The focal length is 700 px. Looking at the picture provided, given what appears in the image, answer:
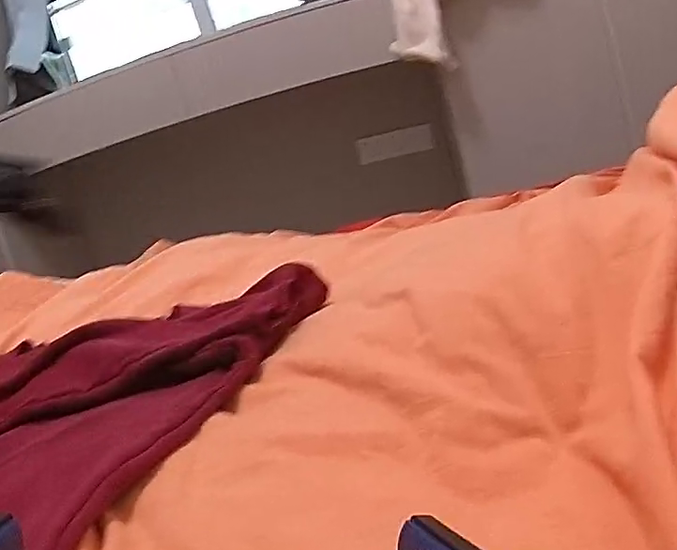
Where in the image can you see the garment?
(53,399)

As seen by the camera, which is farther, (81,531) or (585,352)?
(585,352)

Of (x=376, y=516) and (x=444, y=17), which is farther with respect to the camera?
(x=444, y=17)

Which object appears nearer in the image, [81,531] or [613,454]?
[81,531]

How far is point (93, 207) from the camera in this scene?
2.52 metres

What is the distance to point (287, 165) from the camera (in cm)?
241.7

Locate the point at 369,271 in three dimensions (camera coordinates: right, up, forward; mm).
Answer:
(28, 3, 618)

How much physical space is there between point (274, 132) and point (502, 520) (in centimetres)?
222.5

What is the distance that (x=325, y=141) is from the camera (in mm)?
2380

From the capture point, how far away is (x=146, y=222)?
2.52 metres

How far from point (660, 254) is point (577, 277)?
0.174ft

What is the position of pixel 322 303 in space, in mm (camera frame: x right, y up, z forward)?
(-12, -22, 536)

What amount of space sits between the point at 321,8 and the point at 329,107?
2.002 ft

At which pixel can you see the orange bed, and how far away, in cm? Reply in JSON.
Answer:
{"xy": [532, 409], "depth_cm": 33.6}

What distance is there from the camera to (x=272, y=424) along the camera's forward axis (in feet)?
1.13

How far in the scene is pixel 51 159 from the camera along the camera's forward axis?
1948 mm

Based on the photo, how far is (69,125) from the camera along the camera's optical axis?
6.263 feet

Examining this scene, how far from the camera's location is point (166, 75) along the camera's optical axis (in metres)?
1.85

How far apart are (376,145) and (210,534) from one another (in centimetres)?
219.9
